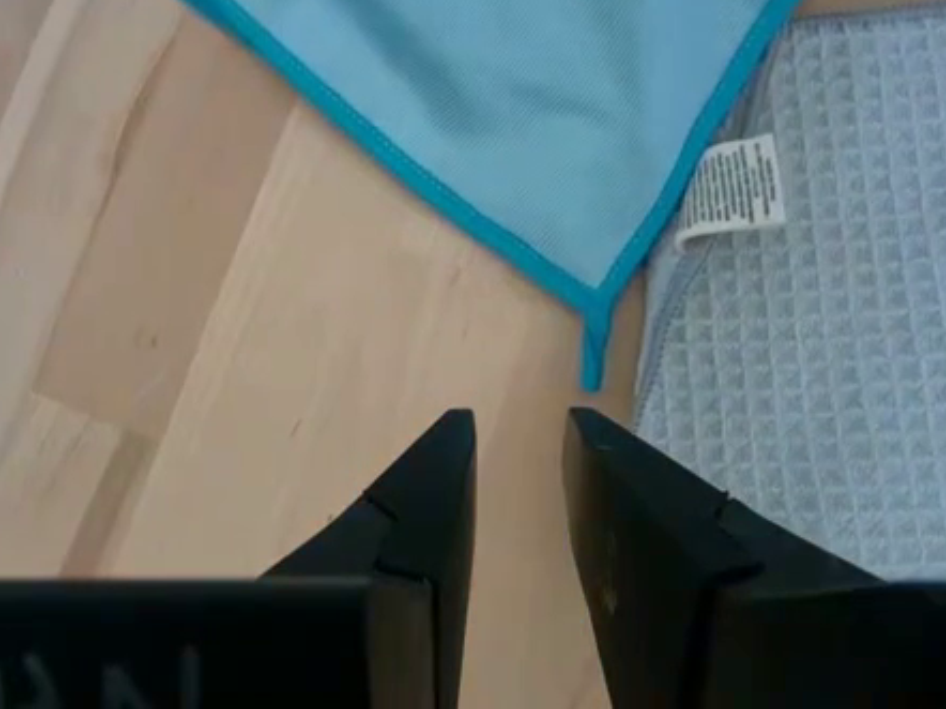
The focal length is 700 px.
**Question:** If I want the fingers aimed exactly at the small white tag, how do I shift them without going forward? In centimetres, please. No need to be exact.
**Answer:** right by 7, up by 2

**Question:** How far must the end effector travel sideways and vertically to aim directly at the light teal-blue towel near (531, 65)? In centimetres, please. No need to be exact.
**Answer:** right by 1, up by 6

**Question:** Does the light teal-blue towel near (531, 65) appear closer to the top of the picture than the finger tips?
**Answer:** yes

